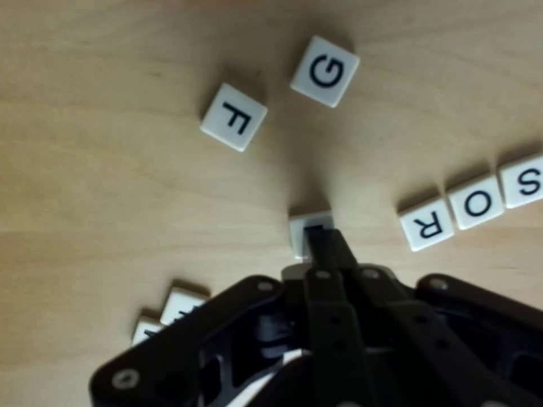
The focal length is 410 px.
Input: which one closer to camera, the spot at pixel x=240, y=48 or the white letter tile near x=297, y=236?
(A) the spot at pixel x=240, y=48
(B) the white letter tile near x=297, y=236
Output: A
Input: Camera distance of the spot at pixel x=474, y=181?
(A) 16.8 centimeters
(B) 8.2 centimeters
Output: A
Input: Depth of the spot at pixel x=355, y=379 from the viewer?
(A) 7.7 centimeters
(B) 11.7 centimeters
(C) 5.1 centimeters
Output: A
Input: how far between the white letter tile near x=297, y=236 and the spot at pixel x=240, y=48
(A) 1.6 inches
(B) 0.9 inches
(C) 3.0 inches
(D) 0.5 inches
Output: C
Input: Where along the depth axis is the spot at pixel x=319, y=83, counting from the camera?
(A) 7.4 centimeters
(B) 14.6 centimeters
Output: B
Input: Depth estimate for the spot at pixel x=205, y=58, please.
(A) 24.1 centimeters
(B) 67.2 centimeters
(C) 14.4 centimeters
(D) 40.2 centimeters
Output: C
